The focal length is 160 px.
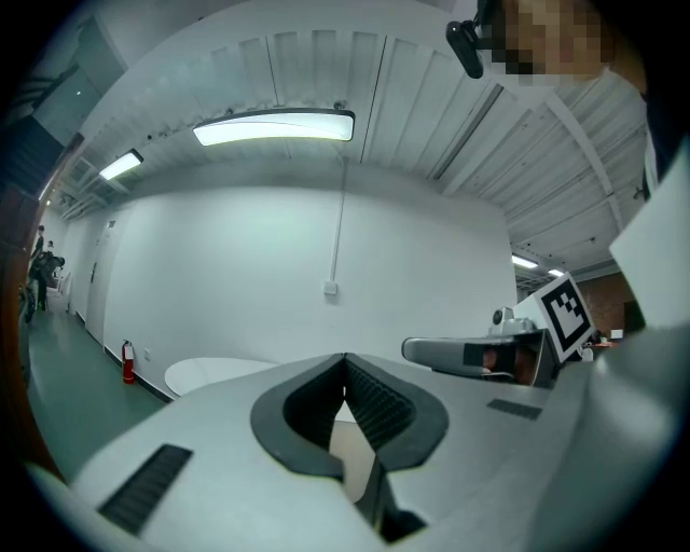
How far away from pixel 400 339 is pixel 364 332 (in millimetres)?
266

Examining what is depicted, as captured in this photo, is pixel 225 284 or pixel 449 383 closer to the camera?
pixel 449 383

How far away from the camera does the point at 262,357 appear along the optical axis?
0.992 meters

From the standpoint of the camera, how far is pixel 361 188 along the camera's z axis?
1.331 meters

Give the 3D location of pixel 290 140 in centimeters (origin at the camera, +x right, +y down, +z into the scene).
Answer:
(-50.0, -121.9, 121.0)

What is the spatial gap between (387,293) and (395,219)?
2.040 ft

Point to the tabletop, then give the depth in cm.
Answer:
(217, 374), 63.0 cm

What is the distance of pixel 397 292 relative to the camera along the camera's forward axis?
1.151 m

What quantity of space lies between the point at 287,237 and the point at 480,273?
5.598 ft

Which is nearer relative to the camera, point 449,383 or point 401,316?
point 449,383

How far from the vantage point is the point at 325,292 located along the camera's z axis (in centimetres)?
111.6

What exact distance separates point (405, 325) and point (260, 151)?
81.84 inches

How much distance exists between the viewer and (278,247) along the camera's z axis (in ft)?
3.851

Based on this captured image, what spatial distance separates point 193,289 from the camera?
1.063 m

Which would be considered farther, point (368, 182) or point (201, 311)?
point (368, 182)

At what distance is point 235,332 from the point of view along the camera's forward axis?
3.337 ft

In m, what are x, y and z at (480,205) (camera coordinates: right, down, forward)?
(1.497, -0.753, 1.421)

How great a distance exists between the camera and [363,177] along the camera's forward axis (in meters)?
1.361
